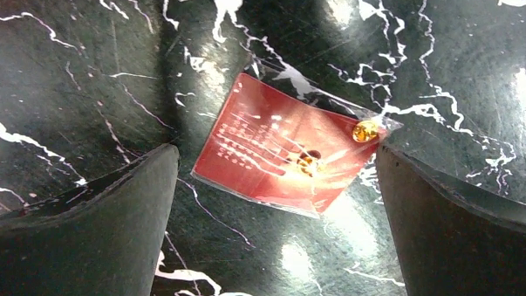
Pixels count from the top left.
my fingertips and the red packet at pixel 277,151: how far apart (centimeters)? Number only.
0.2

